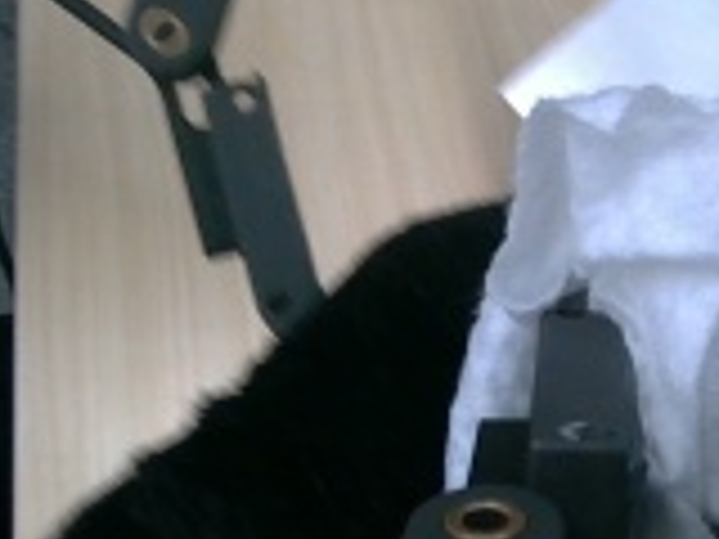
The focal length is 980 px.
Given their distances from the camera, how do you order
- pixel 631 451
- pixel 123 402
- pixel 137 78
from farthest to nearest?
pixel 137 78 → pixel 123 402 → pixel 631 451

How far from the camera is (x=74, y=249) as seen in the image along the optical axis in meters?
0.389

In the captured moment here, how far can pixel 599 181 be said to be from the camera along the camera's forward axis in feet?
0.314

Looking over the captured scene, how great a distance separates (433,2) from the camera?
1.394ft

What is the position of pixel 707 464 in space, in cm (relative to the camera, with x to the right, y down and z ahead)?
(3.1, 1.8, 8.4)

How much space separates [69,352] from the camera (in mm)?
367

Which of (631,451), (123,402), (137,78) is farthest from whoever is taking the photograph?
(137,78)

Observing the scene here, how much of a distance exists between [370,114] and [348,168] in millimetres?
27

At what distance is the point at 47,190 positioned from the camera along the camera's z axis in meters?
0.404

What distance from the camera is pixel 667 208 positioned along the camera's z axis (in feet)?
0.307

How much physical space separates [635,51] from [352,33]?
290 millimetres

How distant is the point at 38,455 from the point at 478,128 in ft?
0.641

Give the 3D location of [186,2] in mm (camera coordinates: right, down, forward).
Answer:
(-22, -35, 137)

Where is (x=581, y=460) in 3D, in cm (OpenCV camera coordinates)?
(1.7, 1.5, 7.3)

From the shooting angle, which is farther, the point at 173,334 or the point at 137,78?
the point at 137,78

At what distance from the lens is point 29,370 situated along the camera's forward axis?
0.366 meters

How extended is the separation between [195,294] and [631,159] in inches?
11.42

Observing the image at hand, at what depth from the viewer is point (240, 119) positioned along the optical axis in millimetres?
138

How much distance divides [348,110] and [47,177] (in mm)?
117

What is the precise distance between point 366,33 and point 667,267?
13.51 inches

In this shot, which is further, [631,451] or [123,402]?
[123,402]

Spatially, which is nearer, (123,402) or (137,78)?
(123,402)

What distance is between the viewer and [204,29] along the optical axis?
138 millimetres
